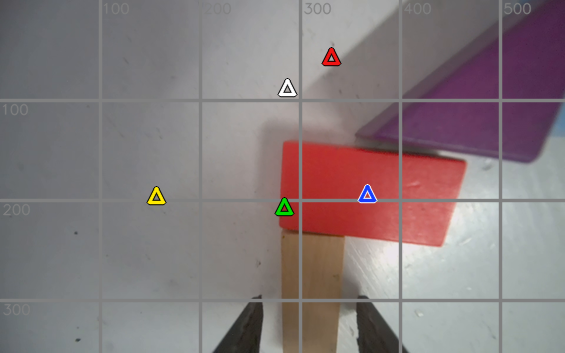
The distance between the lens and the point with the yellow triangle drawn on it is 9.0 cm.
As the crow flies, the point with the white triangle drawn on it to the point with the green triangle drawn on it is 4.1 cm.
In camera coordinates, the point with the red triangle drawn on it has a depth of 6.8 cm.
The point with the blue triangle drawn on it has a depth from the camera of 6.8 cm.
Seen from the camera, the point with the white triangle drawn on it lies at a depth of 7.2 cm.
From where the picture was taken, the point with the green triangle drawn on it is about 7.3 cm away.
